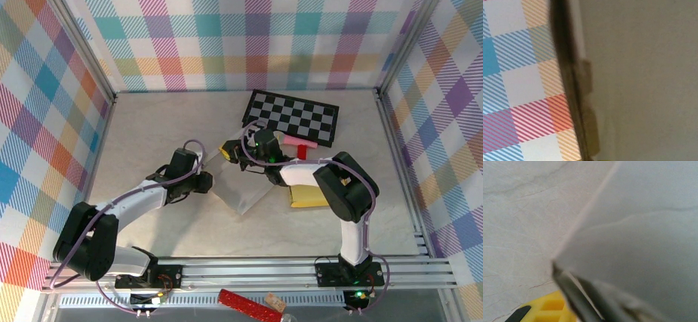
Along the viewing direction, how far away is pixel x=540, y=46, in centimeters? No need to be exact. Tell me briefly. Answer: 61 centimeters from the camera.
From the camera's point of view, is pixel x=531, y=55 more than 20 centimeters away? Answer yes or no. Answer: yes
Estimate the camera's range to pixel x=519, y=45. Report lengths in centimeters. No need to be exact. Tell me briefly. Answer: Roughly 60 centimeters.
